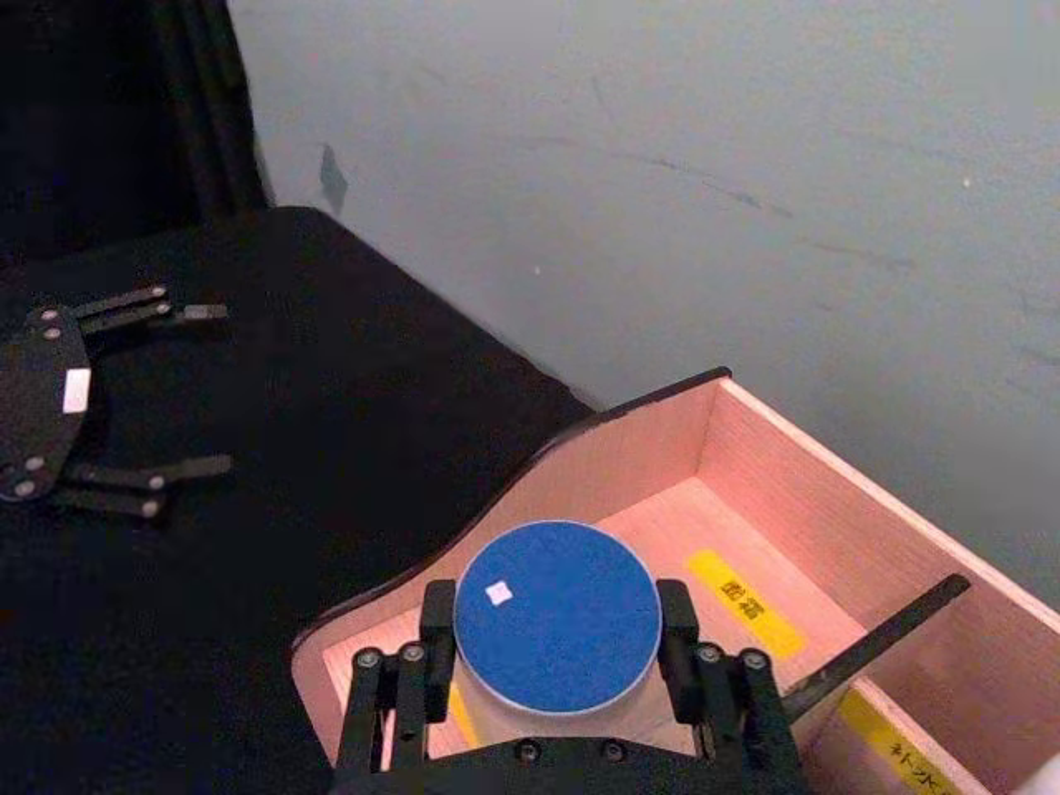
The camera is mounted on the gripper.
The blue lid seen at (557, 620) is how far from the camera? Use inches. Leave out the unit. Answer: 5.7
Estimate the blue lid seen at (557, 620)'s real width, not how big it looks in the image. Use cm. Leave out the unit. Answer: 4.6
